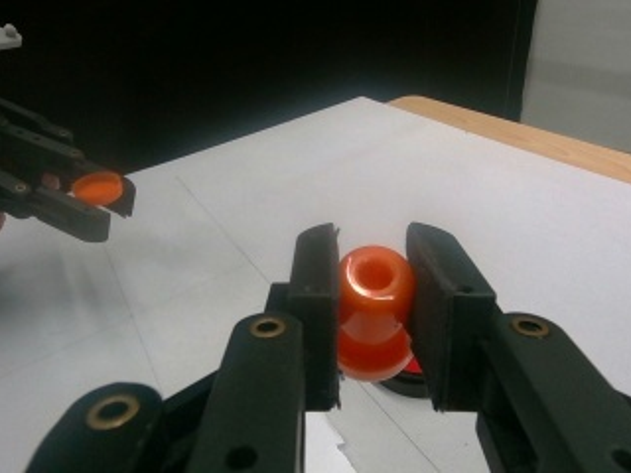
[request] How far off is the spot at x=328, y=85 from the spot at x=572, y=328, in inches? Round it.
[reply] 27 in.
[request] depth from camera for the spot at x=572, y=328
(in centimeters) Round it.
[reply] 24 cm.
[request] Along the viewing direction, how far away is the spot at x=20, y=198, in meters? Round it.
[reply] 0.24 m.
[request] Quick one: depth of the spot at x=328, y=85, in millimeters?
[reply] 827 mm.
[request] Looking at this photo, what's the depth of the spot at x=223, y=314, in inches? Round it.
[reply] 11 in.
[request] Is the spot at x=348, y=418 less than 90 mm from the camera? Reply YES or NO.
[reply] NO.
